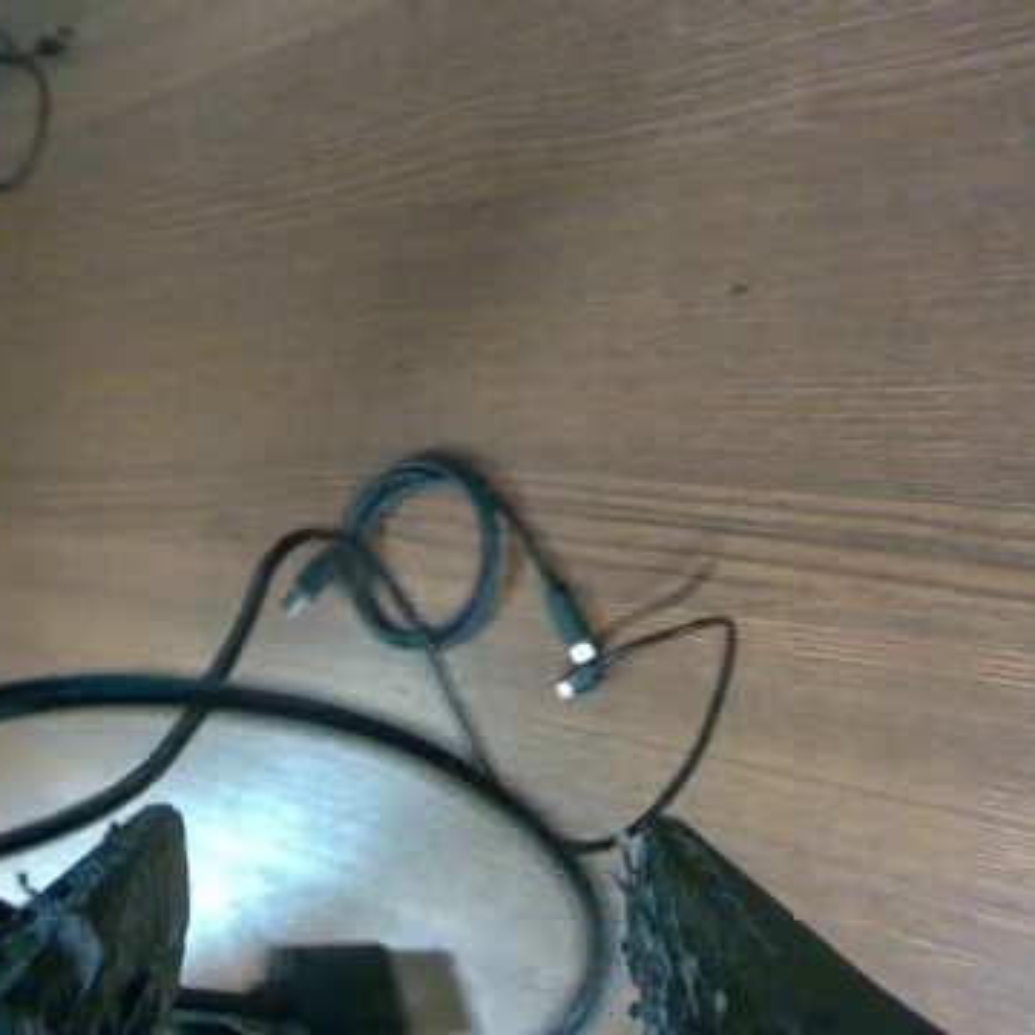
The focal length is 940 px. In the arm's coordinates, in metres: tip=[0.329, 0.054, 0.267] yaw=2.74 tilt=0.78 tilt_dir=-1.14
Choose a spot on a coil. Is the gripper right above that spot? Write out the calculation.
Coil: pixel (432, 562)
Where the gripper would land: (901, 669)
Offset right in the image ≈ -0.197 m
Offset up in the image ≈ 0.038 m
Image right, in the arm's axes = (cos(yaw), sin(yaw)) = (cos(2.74), sin(2.74)) = (-0.920, 0.391)
Image up, in the arm's axes = (-sin(yaw), cos(yaw)) = (-0.391, -0.920)
Move = offset right × image right + offset up × image up = -0.197 × (-0.920, 0.391) + 0.038 × (-0.391, -0.920) = (0.166, -0.112) m
New position = tip + move = (0.329, 0.054) + (0.166, -0.112) = (0.495, -0.058) m
Length of the move = √(0.166² + (-0.112)²) = 0.200 m
Lined up (within 0.02 m)? 0.200 ≥ 0.02, so no
